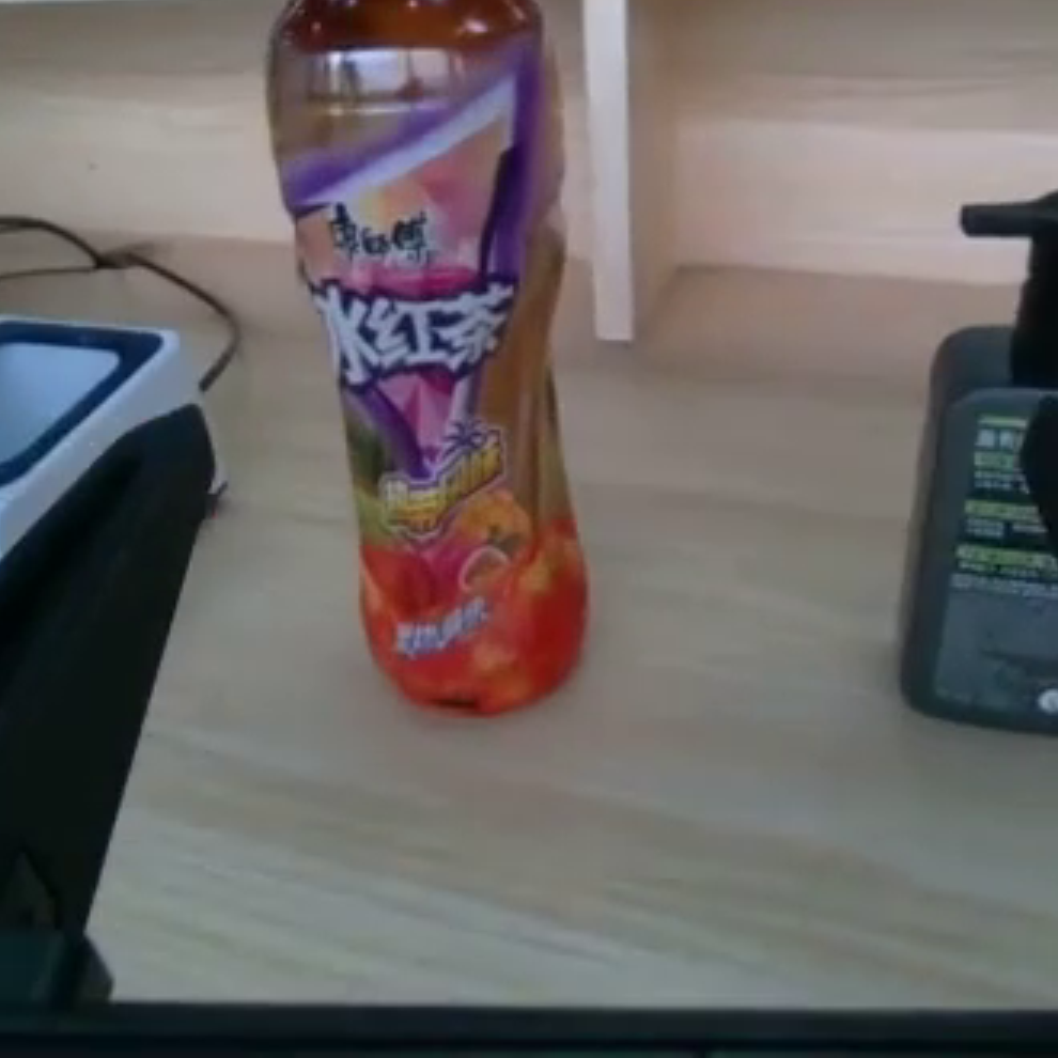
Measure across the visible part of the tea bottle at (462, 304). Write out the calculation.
Physical size ≈ 5.3 cm
Edges: (321, 318), (558, 296)
Apparent size = √((558 - 321)² + (318 - 296)²) = 238 px
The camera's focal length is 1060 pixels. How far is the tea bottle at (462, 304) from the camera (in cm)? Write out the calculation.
Distance from the camera = focal length · physical size / apparent size = 1060 · 5.3 / 238 = 23.6 cm
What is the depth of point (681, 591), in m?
0.338
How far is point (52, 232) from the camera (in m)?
0.678
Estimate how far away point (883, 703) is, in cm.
29.0
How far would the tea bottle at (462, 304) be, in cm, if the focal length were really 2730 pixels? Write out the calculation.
Distance from the camera = focal length · physical size / apparent size = 2730 · 5.3 / 238 = 60.8 cm
